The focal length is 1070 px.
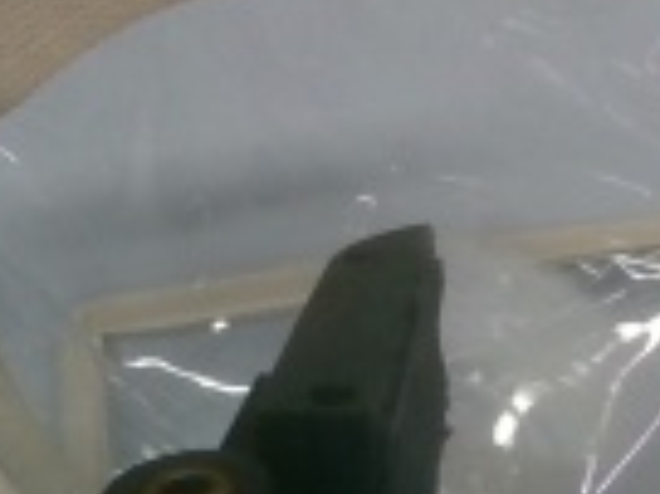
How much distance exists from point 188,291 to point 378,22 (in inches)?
4.04

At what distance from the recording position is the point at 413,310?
0.089 metres

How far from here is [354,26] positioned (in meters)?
0.332

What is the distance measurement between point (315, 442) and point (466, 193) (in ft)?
0.803

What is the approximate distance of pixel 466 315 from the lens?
11.82 inches

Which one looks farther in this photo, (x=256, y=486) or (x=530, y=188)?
(x=530, y=188)

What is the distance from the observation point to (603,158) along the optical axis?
0.320 metres

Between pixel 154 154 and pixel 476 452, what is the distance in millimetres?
124

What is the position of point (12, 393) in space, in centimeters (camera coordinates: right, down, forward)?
(-6.3, 3.0, 22.9)

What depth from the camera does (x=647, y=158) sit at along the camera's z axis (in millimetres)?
321

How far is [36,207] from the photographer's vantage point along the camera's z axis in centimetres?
30.8

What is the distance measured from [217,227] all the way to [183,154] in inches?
0.96

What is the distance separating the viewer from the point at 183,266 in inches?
11.96

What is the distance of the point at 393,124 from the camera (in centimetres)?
32.1

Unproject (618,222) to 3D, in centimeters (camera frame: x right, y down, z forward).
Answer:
(8.7, -0.7, 31.0)

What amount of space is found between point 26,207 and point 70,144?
0.072 feet

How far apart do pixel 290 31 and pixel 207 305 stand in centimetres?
8.9

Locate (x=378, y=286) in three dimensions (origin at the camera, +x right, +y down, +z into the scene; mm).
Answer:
(5, 3, 94)

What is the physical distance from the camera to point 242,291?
302 mm

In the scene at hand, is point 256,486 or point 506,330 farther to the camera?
point 506,330
